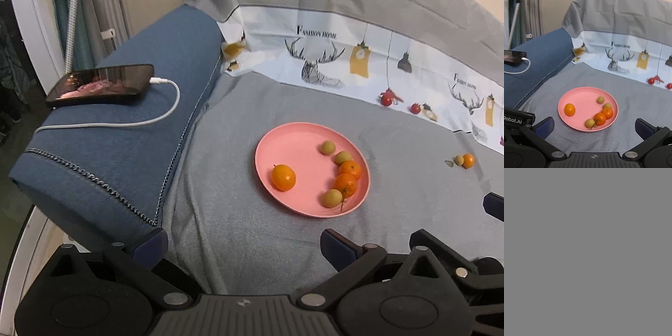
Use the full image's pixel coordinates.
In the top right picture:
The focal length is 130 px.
<question>Find the true width of the orange kumquat seen at (569,109).</question>
<answer>37 mm</answer>
<question>I'd like the distance from the camera to the blue cushion seen at (542,60).</question>
<answer>467 mm</answer>
<question>Please give distance of the phone seen at (507,55) from the blue cushion seen at (542,60).</question>
<answer>149 mm</answer>
<question>Judging from the image, how far is the pink plate seen at (579,95) from the orange kumquat seen at (569,109)?</question>
<answer>95 mm</answer>
